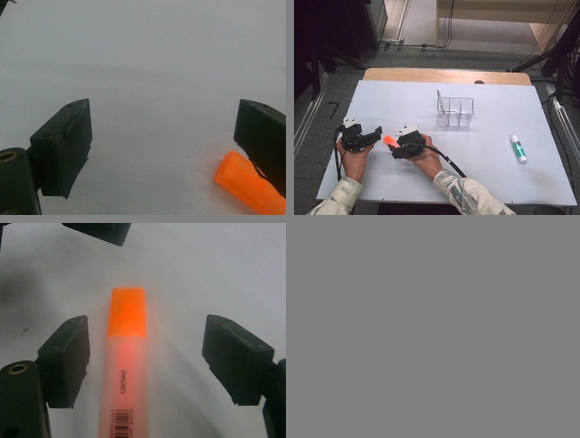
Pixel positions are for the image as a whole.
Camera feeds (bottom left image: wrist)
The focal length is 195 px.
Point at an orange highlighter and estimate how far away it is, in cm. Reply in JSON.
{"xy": [127, 357], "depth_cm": 10.9}
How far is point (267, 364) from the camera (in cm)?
6.9
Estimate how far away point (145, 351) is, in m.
0.117
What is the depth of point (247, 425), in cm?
10.2
